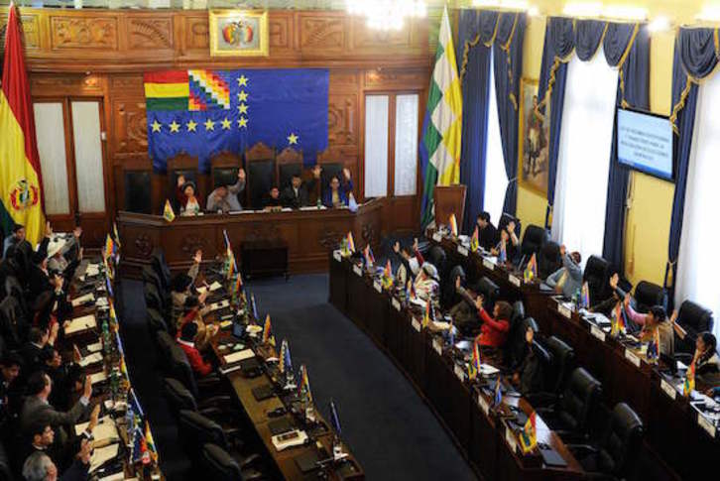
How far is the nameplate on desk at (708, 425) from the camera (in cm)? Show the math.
Edges: (696, 414), (716, 434)
Real span ≈ 24.6 cm
Span in pixels = √((716 − 696)² + (434 − 414)²) = 28 px
Focal length ≈ 880 px
Distance = focal length × real span ÷ span in pixels = 880 × 24.6 ÷ 28 = 773.1 cm
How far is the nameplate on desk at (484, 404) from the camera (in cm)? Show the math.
Edges: (477, 396), (489, 412)
Real span ≈ 18.9 cm
Span in pixels = √((489 − 477)² + (412 − 396)²) = 20 px
Distance = focal length × real span ÷ span in pixels = 880 × 18.9 ÷ 20 = 831.6 cm
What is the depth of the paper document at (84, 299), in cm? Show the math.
Edges: (71, 304), (94, 295)
Real span ≈ 31.0 cm
Span in pixels = √((94 − 71)² + (304 − 295)²) = 25 px
Distance = focal length × real span ÷ span in pixels = 880 × 31.0 ÷ 25 = 1091.2 cm
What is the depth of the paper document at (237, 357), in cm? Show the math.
Edges: (224, 360), (254, 352)
Real span ≈ 34.1 cm
Span in pixels = √((254 − 224)² + (360 − 352)²) = 31 px
Distance = focal length × real span ÷ span in pixels = 880 × 34.1 ÷ 31 = 968.0 cm
